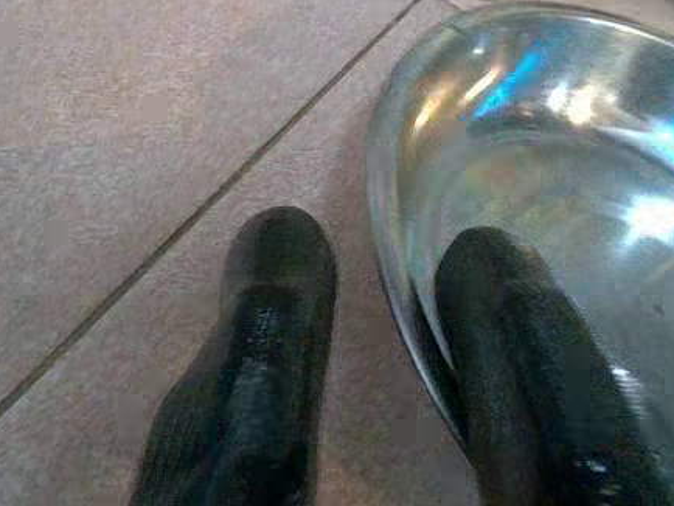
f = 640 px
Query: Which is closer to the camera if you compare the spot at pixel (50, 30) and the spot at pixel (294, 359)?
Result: The spot at pixel (294, 359)
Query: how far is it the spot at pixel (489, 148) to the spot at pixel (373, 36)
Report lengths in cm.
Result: Around 5.1 centimeters
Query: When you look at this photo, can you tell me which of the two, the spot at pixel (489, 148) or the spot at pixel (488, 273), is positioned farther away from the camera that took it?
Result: The spot at pixel (489, 148)
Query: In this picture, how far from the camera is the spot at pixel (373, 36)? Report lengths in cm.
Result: Around 18.8 centimeters
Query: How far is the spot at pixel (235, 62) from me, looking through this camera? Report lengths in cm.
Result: Around 16.4 centimeters
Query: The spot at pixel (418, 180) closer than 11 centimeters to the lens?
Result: No
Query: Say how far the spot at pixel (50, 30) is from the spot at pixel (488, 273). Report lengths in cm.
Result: Around 12.6 centimeters
